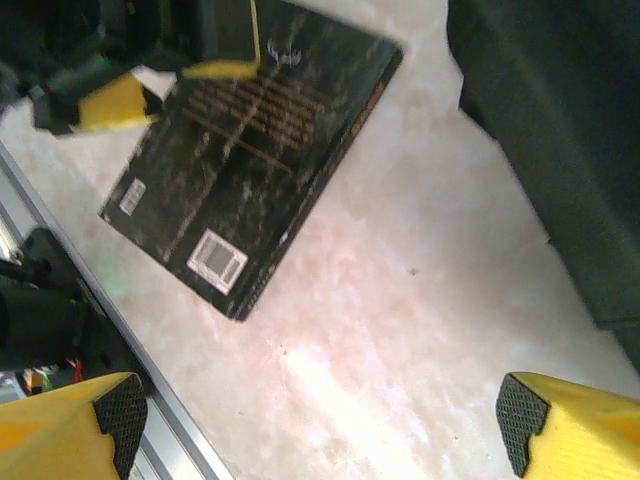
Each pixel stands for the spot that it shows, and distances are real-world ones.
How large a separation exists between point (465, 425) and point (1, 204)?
0.467m

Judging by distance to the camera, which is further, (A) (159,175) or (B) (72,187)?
(B) (72,187)

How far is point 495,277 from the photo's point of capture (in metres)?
0.216

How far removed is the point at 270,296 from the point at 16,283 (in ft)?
0.826

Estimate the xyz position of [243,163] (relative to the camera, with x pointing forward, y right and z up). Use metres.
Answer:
(0.271, -0.053, 0.056)

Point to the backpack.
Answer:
(559,120)

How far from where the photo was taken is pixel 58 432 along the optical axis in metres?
0.065

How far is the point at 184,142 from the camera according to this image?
28.8cm

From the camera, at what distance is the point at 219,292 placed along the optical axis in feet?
0.871

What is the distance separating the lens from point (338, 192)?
260 mm

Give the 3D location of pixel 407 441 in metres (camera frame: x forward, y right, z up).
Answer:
(0.218, 0.049, -0.110)

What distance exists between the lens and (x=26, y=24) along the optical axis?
14.9 centimetres

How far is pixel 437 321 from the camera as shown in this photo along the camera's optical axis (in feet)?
0.734

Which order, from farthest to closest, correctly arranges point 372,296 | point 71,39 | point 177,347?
point 177,347, point 372,296, point 71,39

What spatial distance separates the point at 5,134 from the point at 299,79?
14.02 inches

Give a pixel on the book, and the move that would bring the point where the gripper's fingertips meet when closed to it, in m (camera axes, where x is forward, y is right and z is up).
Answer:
[250, 149], offset (0.177, -0.049, 0.101)

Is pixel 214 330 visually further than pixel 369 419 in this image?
Yes

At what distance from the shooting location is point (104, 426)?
7.8 centimetres

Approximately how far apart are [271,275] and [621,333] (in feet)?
0.636
